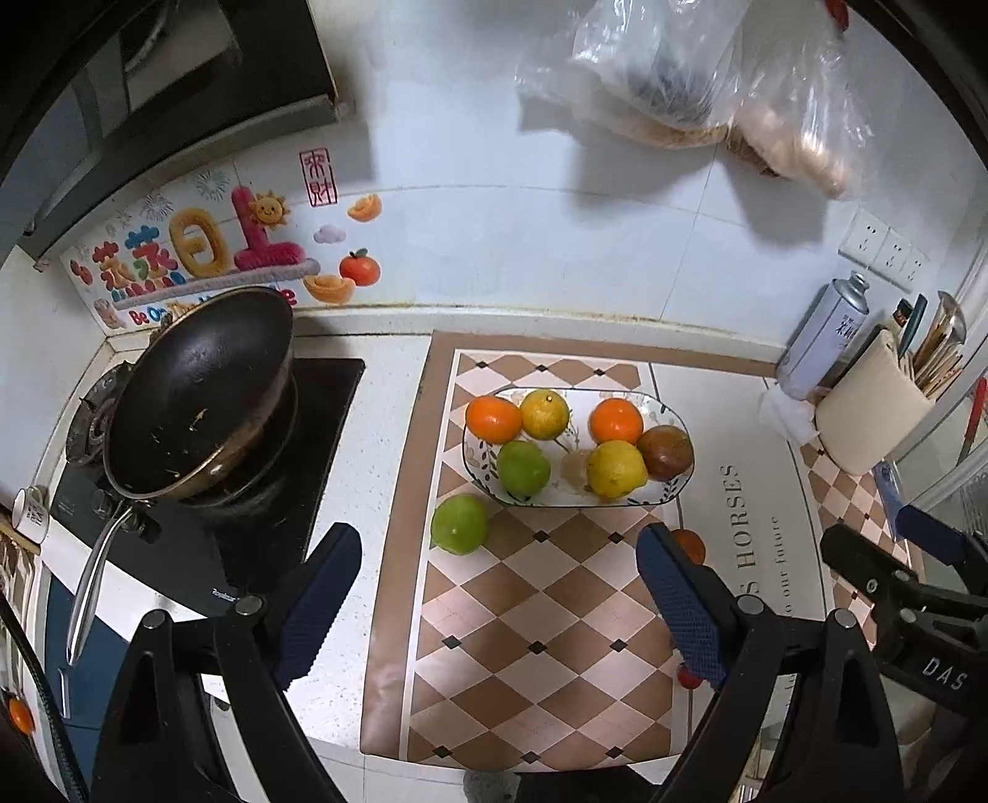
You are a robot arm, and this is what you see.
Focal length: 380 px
the loose round green lime located at <460, 524> - width ... 0.058 m.
the loose round green lime located at <460, 524> range from camera ... 0.351 m.
the dark metal wok located at <198, 396> depth estimate ... 0.415 m.
